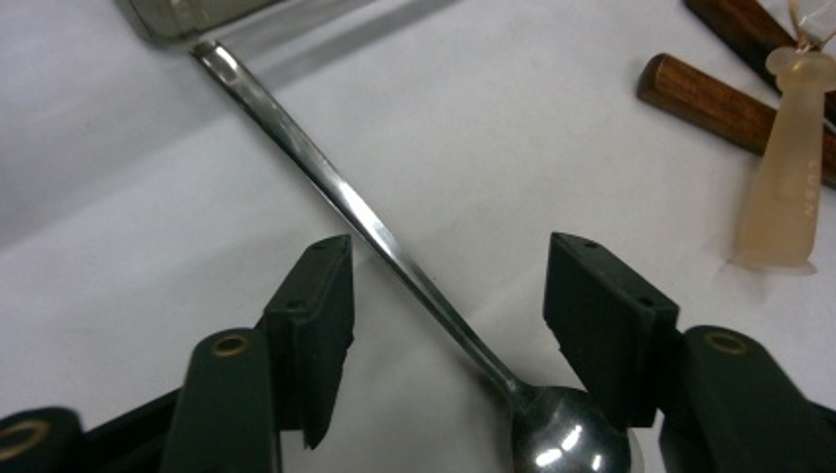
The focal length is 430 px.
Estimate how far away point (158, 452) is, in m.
0.057
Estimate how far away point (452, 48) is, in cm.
14.5
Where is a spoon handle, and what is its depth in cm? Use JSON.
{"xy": [227, 71], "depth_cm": 12.5}
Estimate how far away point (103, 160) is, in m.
0.114
